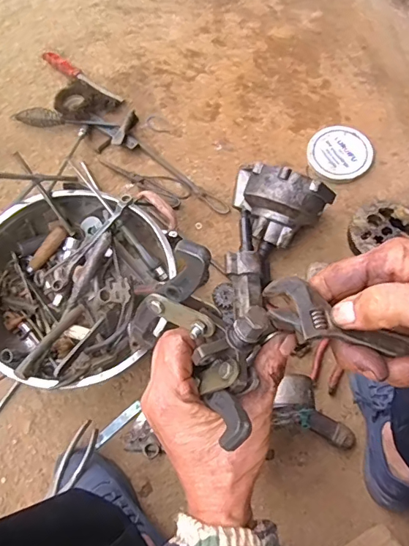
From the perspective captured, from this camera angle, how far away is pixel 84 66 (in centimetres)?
105.1

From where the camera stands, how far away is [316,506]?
2.294 feet

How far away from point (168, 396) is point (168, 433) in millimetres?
25

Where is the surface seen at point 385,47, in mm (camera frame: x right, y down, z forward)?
(430, -535, 1117)

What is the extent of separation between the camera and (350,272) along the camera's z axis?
0.921 ft

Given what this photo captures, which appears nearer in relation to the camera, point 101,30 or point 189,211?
point 189,211

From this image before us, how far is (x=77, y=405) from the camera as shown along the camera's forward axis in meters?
0.76

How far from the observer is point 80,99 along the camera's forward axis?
963mm

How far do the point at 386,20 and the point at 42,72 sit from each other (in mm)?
852

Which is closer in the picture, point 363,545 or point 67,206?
point 363,545

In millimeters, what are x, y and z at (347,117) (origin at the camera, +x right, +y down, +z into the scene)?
(304, -330, 991)

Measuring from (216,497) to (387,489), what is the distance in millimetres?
468

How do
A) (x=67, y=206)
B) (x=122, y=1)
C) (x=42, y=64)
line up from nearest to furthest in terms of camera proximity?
(x=67, y=206) < (x=42, y=64) < (x=122, y=1)

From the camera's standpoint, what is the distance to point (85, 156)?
3.124 feet

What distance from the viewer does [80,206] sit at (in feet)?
2.62

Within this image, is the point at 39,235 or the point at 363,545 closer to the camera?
the point at 363,545

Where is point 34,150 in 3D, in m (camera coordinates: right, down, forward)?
(-0.361, -0.260, 0.971)

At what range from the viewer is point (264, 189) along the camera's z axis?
2.513 feet

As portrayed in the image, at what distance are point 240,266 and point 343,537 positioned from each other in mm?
437

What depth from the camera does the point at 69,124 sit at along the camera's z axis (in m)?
0.98

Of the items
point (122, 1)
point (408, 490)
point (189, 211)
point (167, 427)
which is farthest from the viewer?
point (122, 1)

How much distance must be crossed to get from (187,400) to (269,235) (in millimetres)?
556

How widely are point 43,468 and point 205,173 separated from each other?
2.026 feet
